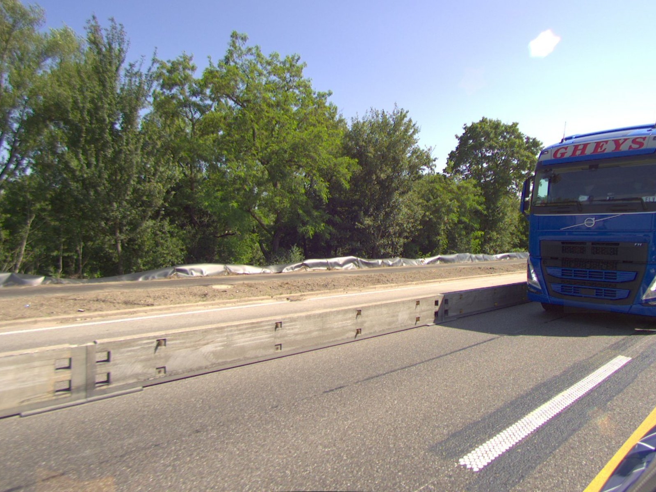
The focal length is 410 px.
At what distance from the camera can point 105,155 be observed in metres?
14.3

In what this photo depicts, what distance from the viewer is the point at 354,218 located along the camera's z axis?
75.9ft

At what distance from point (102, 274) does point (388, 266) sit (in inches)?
496

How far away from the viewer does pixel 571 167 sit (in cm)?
819

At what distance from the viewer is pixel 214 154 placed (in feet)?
54.3

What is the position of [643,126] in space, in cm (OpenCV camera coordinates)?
(623, -227, 809)

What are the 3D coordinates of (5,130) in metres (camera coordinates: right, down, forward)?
(-23.13, -7.95, 28.81)

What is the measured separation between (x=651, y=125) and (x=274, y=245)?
1577cm

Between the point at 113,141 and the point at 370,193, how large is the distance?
12439mm

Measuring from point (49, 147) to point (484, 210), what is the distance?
1034 inches

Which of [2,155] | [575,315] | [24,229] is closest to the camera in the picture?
[575,315]

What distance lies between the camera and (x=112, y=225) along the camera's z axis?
1505cm

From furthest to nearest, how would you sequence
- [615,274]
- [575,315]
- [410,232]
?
[410,232] → [575,315] → [615,274]

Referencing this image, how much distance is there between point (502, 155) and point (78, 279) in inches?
1128

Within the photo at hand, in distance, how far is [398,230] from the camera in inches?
925

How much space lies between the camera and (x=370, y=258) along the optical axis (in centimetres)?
2558

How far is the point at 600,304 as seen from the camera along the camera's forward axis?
758 centimetres

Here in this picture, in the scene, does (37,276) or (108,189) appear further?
(108,189)

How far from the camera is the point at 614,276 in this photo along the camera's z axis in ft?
24.3

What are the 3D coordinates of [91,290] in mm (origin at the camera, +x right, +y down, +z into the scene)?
(-5543, 1007, 9493)

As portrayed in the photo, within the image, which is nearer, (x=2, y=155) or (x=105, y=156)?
(x=105, y=156)

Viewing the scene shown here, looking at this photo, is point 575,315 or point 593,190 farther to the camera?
point 593,190

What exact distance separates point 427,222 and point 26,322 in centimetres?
2244
